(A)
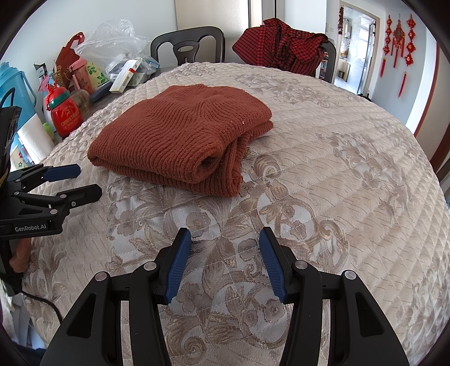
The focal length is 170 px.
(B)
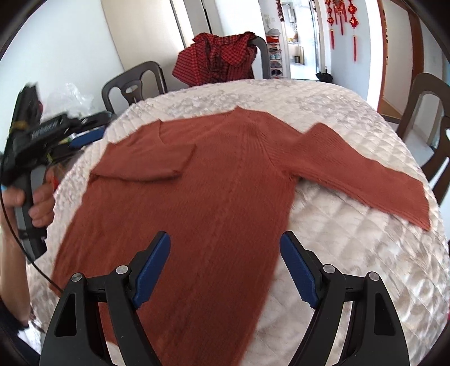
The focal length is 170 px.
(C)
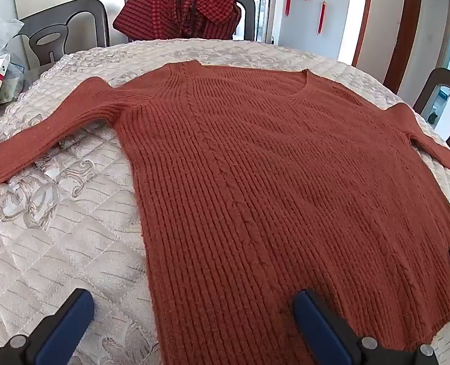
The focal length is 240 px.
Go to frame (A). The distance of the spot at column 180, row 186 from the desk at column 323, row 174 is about 14.3 centimetres.
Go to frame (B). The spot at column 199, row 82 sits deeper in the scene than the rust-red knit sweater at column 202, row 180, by 51.5 centimetres.
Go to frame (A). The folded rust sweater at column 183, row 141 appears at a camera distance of 12.5 centimetres.
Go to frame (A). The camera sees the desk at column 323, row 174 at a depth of 16.0 centimetres.
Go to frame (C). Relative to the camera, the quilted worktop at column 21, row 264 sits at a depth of 10.0 centimetres.
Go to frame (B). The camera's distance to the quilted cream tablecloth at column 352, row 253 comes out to 11.7 centimetres.
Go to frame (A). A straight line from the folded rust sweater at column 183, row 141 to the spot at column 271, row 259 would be 10.1 centimetres long.
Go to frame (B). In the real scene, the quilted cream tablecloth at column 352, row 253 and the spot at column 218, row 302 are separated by 12.4 centimetres, point to point.
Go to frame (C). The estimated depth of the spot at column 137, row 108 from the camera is 19.9 centimetres.
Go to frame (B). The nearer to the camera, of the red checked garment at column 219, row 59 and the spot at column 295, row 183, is the spot at column 295, row 183.
